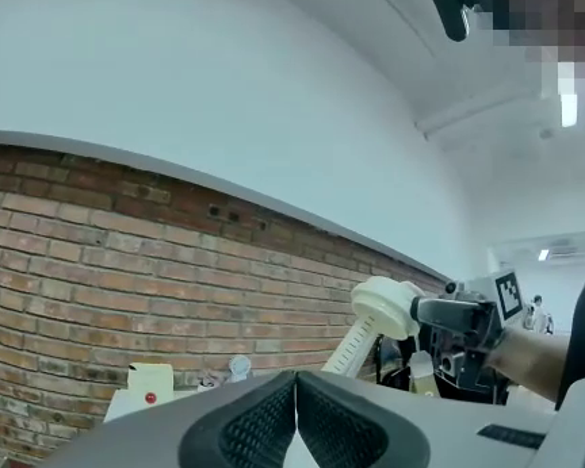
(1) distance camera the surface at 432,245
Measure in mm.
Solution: It's about 1372mm away.
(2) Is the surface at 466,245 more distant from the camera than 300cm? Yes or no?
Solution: no
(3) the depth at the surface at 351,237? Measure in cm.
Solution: Around 95cm.
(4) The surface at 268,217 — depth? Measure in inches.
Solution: 32in from the camera.
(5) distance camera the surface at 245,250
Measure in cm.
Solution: 73cm, roughly.
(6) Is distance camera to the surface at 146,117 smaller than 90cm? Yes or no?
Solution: yes
